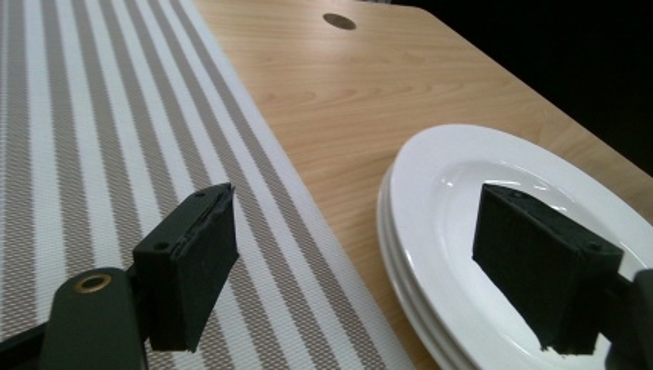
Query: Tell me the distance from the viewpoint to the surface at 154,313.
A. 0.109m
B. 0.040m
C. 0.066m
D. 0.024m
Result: C
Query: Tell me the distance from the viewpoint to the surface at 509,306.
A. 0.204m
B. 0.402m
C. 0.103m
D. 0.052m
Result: A
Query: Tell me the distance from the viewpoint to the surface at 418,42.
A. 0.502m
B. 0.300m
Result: A
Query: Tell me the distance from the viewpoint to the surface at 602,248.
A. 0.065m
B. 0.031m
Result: A
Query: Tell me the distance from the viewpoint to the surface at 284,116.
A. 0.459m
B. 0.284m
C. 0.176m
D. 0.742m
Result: B
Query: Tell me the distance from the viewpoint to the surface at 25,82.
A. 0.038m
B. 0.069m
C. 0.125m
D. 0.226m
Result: D
